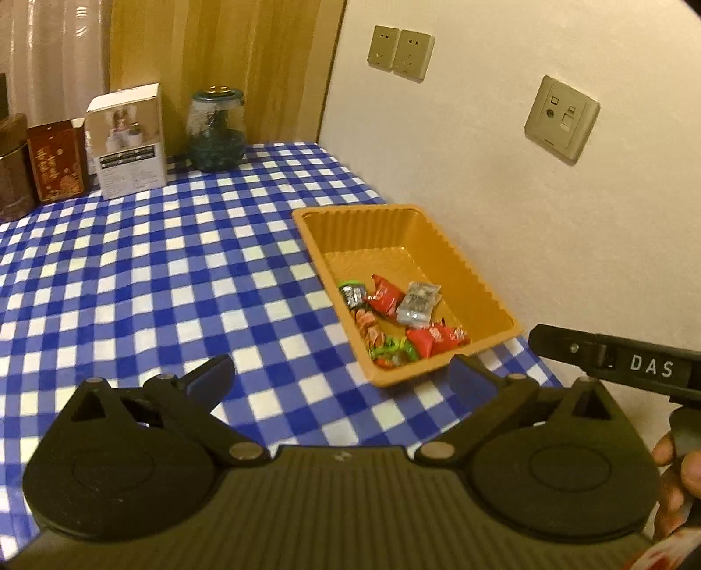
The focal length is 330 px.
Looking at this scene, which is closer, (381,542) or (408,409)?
(381,542)

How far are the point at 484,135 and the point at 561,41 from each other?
19.0 cm

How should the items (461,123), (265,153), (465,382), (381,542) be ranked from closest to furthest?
1. (381,542)
2. (465,382)
3. (461,123)
4. (265,153)

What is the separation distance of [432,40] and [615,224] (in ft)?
1.306

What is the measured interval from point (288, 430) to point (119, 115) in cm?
54.1

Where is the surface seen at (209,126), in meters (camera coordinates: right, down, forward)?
(-0.248, -0.282, 0.534)

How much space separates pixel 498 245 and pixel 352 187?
32.7 cm

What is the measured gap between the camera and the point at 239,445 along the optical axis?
62 millimetres

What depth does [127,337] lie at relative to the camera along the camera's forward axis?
1.032 ft

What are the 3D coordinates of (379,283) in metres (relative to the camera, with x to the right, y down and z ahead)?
(0.048, 0.009, 0.408)

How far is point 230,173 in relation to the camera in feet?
2.012

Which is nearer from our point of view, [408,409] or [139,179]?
[408,409]

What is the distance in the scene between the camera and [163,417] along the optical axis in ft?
0.234

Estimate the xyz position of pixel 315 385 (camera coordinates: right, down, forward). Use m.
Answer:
(-0.026, 0.111, 0.322)

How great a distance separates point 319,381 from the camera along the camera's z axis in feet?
1.075

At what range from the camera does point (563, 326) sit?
36.2 cm

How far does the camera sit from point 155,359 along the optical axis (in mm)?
304

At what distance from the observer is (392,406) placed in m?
0.318

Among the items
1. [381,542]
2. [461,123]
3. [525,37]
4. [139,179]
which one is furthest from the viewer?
[139,179]

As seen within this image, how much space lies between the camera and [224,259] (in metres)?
0.437

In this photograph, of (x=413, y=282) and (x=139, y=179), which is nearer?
(x=413, y=282)

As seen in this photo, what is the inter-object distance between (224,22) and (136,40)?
0.185 metres

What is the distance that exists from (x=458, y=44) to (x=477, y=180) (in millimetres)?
223
